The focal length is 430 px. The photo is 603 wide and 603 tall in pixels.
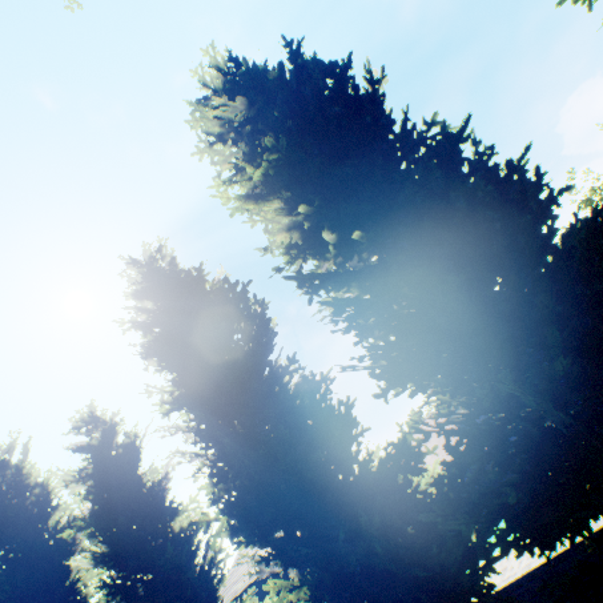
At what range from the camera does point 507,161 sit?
5.95 meters

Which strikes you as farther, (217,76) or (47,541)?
(47,541)

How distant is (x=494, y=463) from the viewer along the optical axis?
4.65 meters

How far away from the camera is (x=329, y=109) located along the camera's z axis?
7.73 meters

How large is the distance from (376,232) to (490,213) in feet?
4.92

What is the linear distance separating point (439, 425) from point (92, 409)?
11.5 metres

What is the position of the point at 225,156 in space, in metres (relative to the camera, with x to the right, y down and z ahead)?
(-1.62, -2.99, 9.06)

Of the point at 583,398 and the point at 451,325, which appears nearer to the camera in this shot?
the point at 583,398

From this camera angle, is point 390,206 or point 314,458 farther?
point 314,458

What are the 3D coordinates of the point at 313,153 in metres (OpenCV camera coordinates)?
(0.16, -2.48, 7.56)

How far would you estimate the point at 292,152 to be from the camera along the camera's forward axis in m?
7.05

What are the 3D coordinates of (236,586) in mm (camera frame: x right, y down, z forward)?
(-7359, 32054, 44664)

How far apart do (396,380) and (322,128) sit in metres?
4.17

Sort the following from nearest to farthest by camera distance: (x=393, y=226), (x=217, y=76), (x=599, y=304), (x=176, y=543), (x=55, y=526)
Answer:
1. (x=599, y=304)
2. (x=393, y=226)
3. (x=217, y=76)
4. (x=176, y=543)
5. (x=55, y=526)

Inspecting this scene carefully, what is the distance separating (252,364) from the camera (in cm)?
946

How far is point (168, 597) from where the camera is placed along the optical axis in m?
8.77

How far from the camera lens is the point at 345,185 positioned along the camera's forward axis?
731cm

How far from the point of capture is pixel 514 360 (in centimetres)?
606

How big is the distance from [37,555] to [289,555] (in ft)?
31.4

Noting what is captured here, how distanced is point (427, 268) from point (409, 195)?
1.31 metres

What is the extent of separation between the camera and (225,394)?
358 inches

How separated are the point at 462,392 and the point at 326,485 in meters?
3.02

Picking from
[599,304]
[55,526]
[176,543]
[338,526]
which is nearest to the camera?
[599,304]
